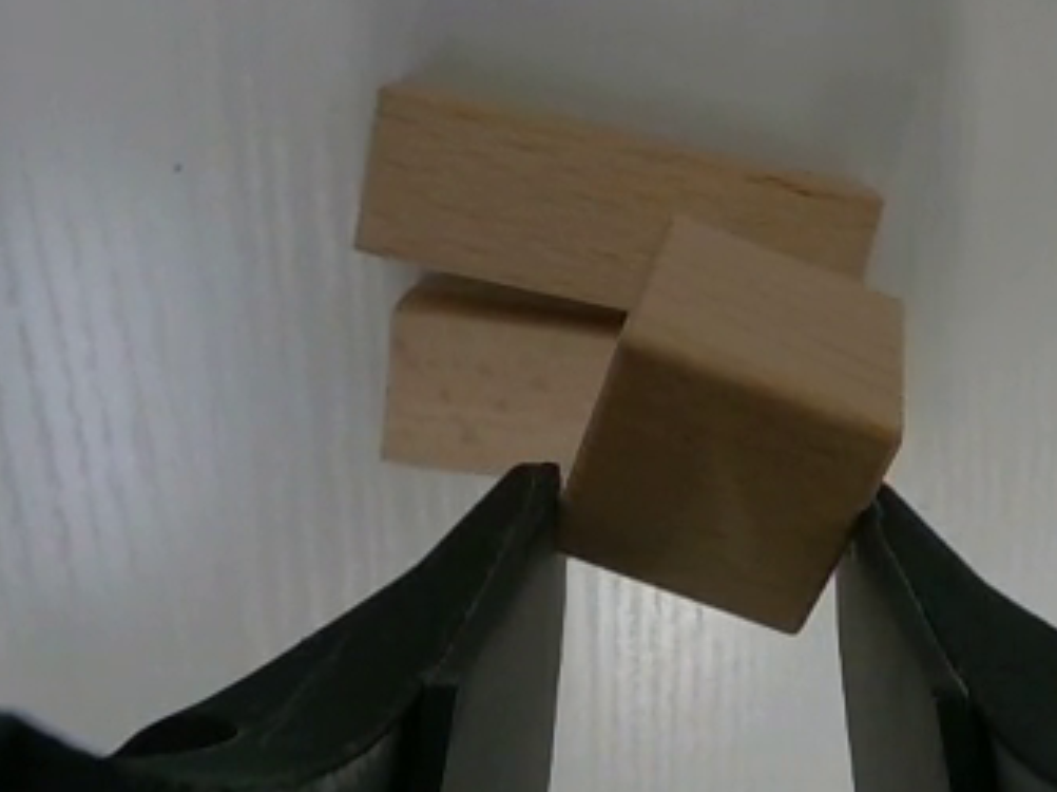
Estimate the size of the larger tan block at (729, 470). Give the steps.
Actual size ~ 3.8 cm
Endpoints: (685, 593), (804, 268)
Size in the image = sqrt((804 - 685)**2 + (593 - 268)**2) = 346 px
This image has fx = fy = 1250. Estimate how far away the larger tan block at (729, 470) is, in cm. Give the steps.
Distance = focal length * actual size / size in the image = 1250 * 3.8 / 346 = 13.7 cm
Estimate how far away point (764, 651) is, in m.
0.216
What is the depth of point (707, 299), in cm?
13.2
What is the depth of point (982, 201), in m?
0.198
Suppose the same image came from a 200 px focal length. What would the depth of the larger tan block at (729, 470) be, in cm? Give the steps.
Distance = focal length * actual size / size in the image = 200 * 3.8 / 346 = 2.2 cm
